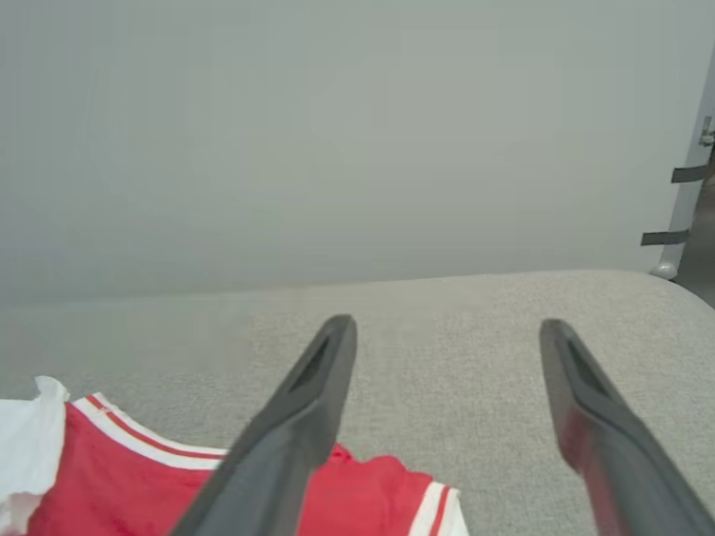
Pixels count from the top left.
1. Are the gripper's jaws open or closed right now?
Open
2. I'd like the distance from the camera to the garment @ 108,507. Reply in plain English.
Somewhere near 0.242 m.
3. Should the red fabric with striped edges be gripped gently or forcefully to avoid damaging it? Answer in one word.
Gently
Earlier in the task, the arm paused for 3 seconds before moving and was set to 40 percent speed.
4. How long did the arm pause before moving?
The arm paused for 3 seconds.
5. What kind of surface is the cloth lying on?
A speckled grey surface
